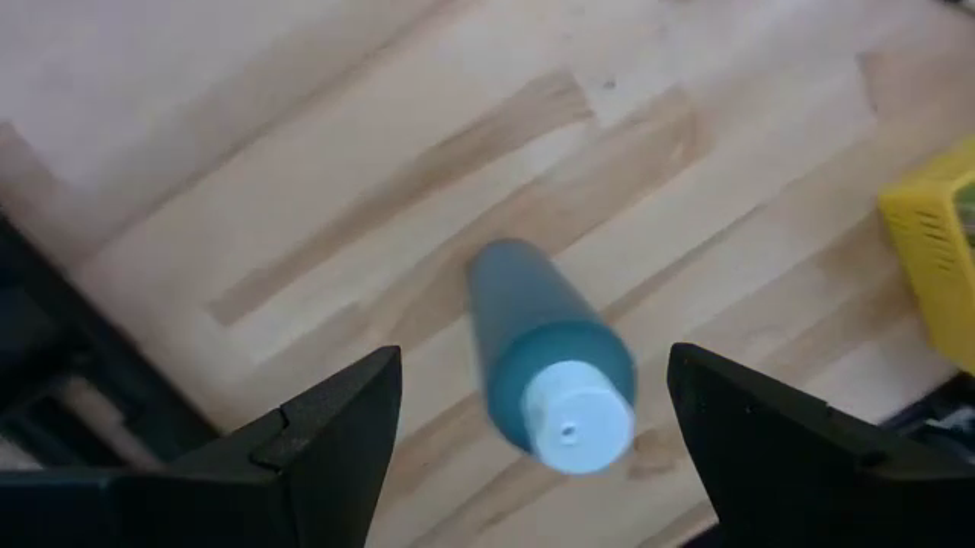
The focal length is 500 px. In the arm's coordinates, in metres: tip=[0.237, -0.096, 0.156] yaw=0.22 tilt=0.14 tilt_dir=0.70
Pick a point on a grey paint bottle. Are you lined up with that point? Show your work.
Grey paint bottle: pixel (556, 363)
Spot straight below the gripper: (473, 225)
Error right in the image ≈ 0.013 m
Error up in the image ≈ -0.016 m
Image right, in the arm's axes = (cos(yaw), sin(yaw)) = (cos(0.22), sin(0.22)) = (0.976, 0.218)
Image up, in the arm's axes = (-sin(yaw), cos(yaw)) = (-0.218, 0.976)
Move = error right × image right + error up × image up = 0.013 × (0.976, 0.218) + (-0.016) × (-0.218, 0.976) = (0.016, -0.013) m
Target = tip + move = (0.237, -0.096) + (0.016, -0.013) = (0.253, -0.109) m
Distance to move = √(0.016² + (-0.013)²) = 0.021 m
Lined up (within 0.02 m)? 0.021 ≥ 0.02, so no
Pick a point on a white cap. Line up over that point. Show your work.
White cap: pixel (576, 410)
Spot straight below the gripper: (473, 225)
Error right in the image ≈ 0.014 m
Error up in the image ≈ -0.024 m
Image right, in the arm's axes = (cos(yaw), sin(yaw)) = (cos(0.22), sin(0.22)) = (0.976, 0.218)
Image up, in the arm's axes = (-sin(yaw), cos(yaw)) = (-0.218, 0.976)
Move = error right × image right + error up × image up = 0.014 × (0.976, 0.218) + (-0.024) × (-0.218, 0.976) = (0.019, -0.020) m
Target = tip + move = (0.237, -0.096) + (0.019, -0.020) = (0.256, -0.116) m
Distance to move = √(0.019² + (-0.020)²) = 0.028 m
Lined up already (within 0.02 m)? 0.028 ≥ 0.02, so no
